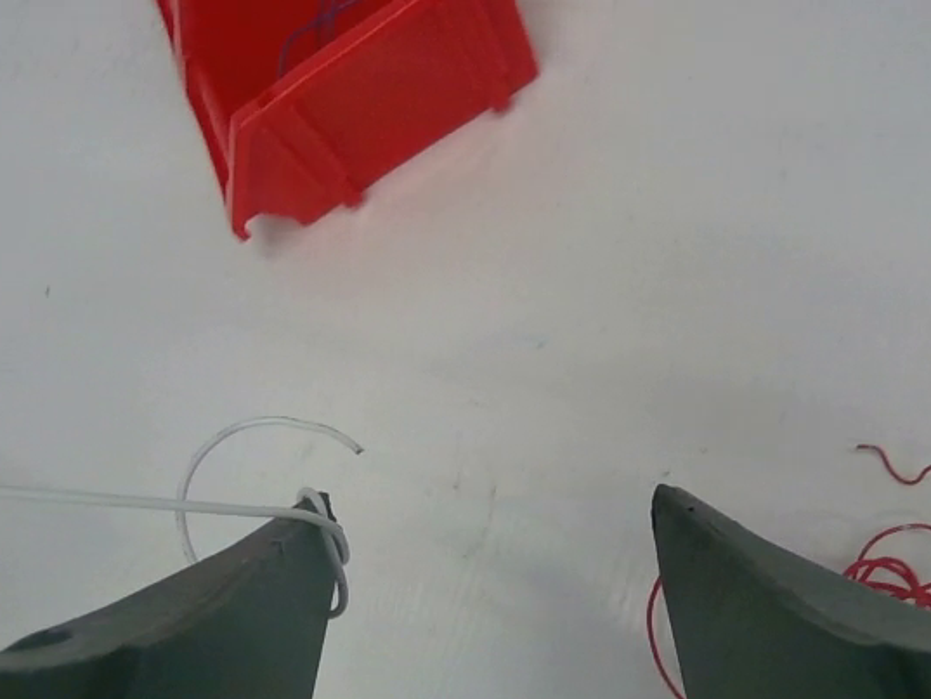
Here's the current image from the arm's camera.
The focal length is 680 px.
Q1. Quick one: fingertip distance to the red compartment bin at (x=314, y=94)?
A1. approx. 22.3 centimeters

